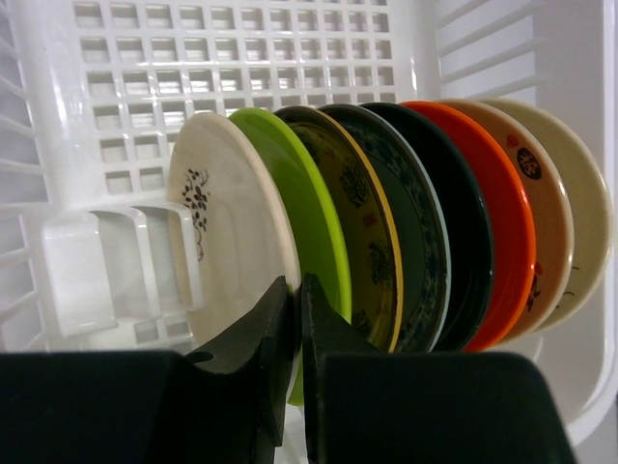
Camera-to-spot at pixel (x=450, y=130) range?
18.3 centimeters
The spot at pixel (x=220, y=83) and the spot at pixel (x=283, y=149): which one is nearer to the camera?
the spot at pixel (x=283, y=149)
So how far is the spot at pixel (x=220, y=83) from the spot at pixel (x=578, y=48)?
20.8 centimeters
How far apart, point to point, are the spot at pixel (x=450, y=130) and the spot at pixel (x=24, y=167)?
20.7 centimeters
How far back from the lens is the spot at pixel (x=24, y=167)?
18.2 centimeters
How far back from the lens is the spot at pixel (x=578, y=48)?
19.8 centimeters
Distance of the spot at pixel (x=421, y=288) from camera < 9 centimeters?
no
